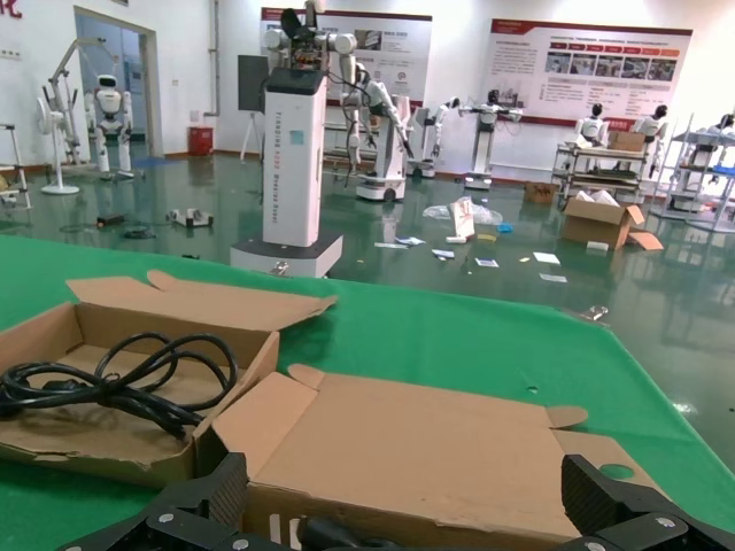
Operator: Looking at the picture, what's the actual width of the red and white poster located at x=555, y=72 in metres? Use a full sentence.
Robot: The true width of the red and white poster located at x=555, y=72 is 1.167 metres.
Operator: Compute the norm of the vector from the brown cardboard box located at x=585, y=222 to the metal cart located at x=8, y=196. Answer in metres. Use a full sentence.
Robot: The distance from the brown cardboard box located at x=585, y=222 to the metal cart located at x=8, y=196 is 5.513 metres.
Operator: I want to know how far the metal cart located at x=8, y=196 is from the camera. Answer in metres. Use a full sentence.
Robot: Along the camera's viewing axis, the metal cart located at x=8, y=196 is 4.076 metres out.
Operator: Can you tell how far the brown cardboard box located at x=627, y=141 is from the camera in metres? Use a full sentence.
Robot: Seen from the camera, the brown cardboard box located at x=627, y=141 lies at a depth of 6.094 metres.
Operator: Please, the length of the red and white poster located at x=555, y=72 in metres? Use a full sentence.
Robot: End to end, the red and white poster located at x=555, y=72 spans about 2.519 metres.
